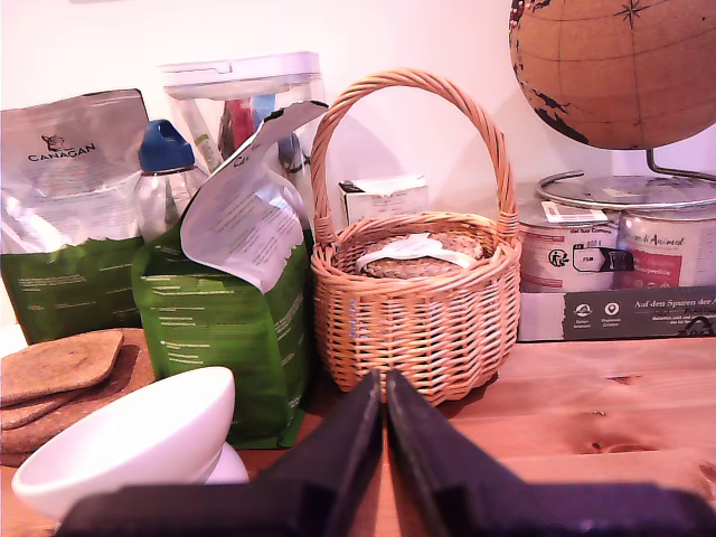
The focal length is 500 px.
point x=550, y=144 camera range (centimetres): 65.8
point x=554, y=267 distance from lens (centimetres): 48.1
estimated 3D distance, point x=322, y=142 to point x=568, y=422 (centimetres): 29.2
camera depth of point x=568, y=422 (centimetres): 39.3
